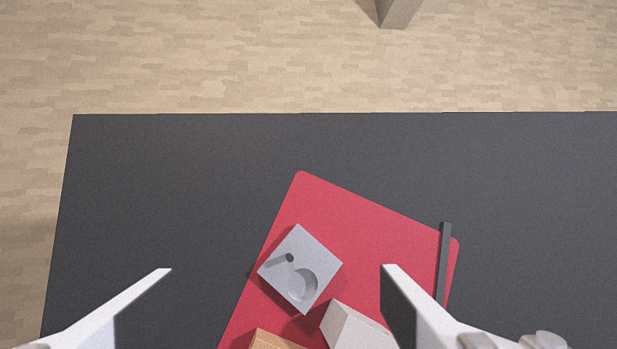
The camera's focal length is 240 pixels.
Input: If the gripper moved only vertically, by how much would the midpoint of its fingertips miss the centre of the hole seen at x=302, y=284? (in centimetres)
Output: 6
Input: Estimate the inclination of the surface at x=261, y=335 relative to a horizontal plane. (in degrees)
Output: 90
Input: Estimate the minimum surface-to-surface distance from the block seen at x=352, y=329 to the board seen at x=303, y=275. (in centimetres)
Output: 2
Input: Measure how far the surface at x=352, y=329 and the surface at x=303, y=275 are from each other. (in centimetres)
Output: 10
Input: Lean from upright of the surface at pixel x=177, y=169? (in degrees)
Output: 90
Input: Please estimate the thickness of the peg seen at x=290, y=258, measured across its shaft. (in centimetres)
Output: 1
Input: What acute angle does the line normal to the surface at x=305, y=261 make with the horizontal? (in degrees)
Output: 90
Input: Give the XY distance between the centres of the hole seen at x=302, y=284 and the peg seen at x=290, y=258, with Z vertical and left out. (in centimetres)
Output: 4
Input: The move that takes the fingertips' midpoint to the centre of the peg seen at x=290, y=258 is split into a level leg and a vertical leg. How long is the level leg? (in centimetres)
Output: 2
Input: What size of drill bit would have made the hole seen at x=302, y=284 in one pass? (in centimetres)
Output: 4
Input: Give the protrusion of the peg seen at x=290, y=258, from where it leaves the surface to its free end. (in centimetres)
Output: 3
